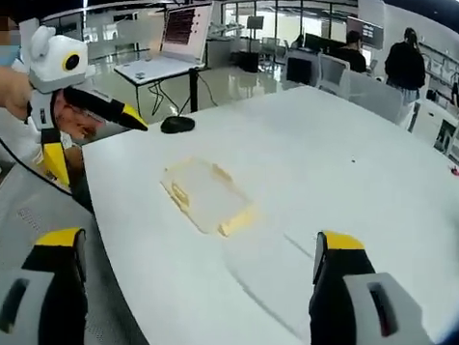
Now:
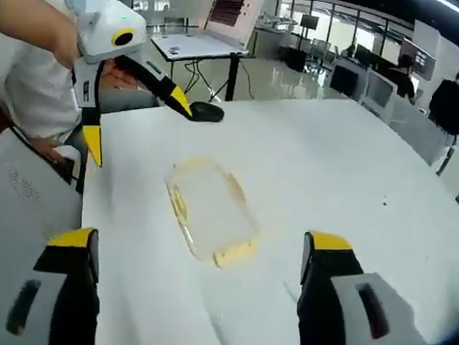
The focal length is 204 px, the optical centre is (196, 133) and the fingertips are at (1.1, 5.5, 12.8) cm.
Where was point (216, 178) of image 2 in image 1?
[205, 170]
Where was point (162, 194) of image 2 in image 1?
[161, 194]
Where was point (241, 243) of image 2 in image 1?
[239, 214]
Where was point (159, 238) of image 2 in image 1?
[170, 226]
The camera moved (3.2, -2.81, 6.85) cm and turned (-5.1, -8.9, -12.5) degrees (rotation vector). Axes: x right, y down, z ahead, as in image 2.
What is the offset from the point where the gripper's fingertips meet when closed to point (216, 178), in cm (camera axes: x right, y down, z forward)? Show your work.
Same point in image 1: (205, 170)
Lens distortion: small
With the camera's turn undone = (205, 170) rotated by (5.1, 8.9, 12.5) degrees = (230, 157)
Parallax in y = 157 - 178 = -21 px
Pixels from centre = 157 - 133 = 24 px
Depth = (focal length * move down - pixels from centre * move ahead) / parallax = (204 * (-2.81) - 24 * 6.85) / (-21) = (-573.24 - 164.4) / (-21) = -737.64 / (-21) = 35.1 cm
Right of the camera ~ 3.5 cm
Down from the camera ~ 7.9 cm
From the fingertips = (right, down, depth) - fingertips = (3.5, 7.9, 35.1) - (1.1, 5.5, 12.8) = (2.4, 2.4, 22.3) cm
Between the fingers? no
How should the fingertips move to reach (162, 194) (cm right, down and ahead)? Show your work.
Same point in image 1: (161, 194)
Lens distortion: small
With the camera's turn undone = (161, 194) rotated by (5.1, 8.9, 12.5) degrees = (183, 169)
Parallax in y = 169 - 194 = -25 px
Pixels from centre = 169 - 133 = 36 px
Depth = (focal length * move down - pixels from centre * move ahead) / parallax = (204 * (-2.81) - 36 * 6.85) / (-25) = (-573.24 - 246.6) / (-25) = -819.84 / (-25) = 32.8 cm
Right of the camera ~ -5.7 cm
Down from the camera ~ 10.3 cm
From the fingertips = (right, down, depth) - fingertips = (-5.7, 10.3, 32.8) - (1.1, 5.5, 12.8) = (-6.8, 4.8, 20.0) cm
Between the fingers? no
